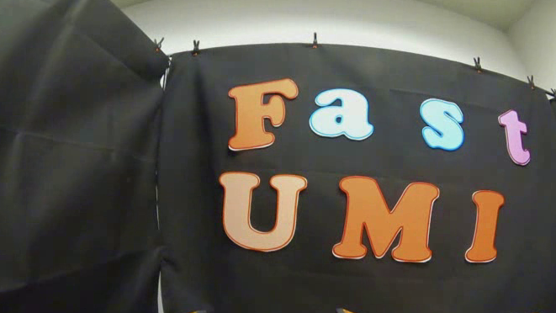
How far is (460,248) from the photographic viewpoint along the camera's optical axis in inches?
29.76

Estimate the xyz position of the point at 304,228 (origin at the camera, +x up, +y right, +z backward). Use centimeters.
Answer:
(-28.3, 9.6, -90.3)

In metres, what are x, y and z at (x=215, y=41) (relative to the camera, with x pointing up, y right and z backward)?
(0.696, -0.311, -1.269)

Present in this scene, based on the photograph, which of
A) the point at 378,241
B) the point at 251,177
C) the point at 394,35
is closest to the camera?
the point at 378,241

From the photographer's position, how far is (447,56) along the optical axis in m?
1.107

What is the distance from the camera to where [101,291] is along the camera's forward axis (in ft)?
1.998

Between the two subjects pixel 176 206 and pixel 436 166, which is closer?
pixel 436 166

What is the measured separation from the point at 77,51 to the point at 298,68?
34.15 inches

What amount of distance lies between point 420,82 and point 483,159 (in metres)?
0.435

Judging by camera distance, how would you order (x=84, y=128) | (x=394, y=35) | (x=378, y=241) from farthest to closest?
(x=394, y=35) → (x=378, y=241) → (x=84, y=128)

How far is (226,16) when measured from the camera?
1319mm

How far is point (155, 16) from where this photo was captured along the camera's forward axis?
1287 mm

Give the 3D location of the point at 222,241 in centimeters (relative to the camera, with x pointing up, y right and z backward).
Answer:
(-37.6, -22.0, -98.9)

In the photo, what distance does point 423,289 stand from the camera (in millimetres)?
740

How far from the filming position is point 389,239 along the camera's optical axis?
819 millimetres

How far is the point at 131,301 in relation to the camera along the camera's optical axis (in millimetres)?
729

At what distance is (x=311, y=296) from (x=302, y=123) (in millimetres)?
731

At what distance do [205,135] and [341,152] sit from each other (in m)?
0.570

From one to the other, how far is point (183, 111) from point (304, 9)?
91.6cm

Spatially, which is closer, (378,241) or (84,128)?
(84,128)

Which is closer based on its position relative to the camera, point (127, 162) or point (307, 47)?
point (127, 162)

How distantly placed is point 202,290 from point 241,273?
0.233 m

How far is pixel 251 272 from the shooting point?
0.903 m
